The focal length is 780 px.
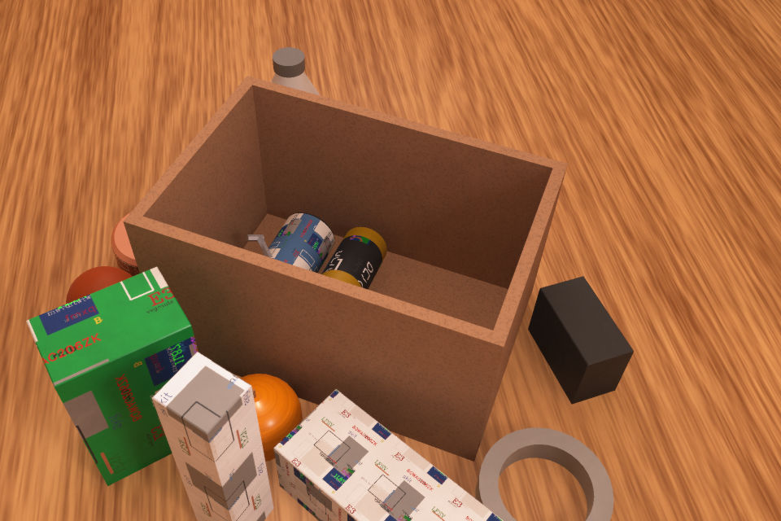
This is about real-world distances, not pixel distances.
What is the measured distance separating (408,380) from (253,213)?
0.285 m

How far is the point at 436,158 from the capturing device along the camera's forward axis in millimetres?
692

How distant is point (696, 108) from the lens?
0.988 meters

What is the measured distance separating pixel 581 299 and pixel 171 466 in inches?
14.94

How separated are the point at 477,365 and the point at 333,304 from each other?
0.112 m

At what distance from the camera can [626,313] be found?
771mm

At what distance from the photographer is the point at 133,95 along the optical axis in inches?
37.91

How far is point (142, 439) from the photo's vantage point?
61.7 centimetres

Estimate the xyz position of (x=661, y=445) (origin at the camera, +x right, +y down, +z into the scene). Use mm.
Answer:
(235, 160, 678)

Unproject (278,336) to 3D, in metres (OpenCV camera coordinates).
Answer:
(-0.090, 0.061, 0.633)

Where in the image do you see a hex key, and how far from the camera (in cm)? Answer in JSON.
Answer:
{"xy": [261, 242], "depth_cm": 73.5}

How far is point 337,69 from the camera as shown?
1013 mm

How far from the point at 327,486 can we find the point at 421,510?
70 mm

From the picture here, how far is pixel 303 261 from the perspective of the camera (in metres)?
0.735

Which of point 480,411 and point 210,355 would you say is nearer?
point 480,411

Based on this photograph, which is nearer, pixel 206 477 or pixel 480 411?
pixel 206 477

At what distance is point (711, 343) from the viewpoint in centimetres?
75.1

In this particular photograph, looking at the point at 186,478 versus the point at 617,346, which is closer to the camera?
the point at 186,478
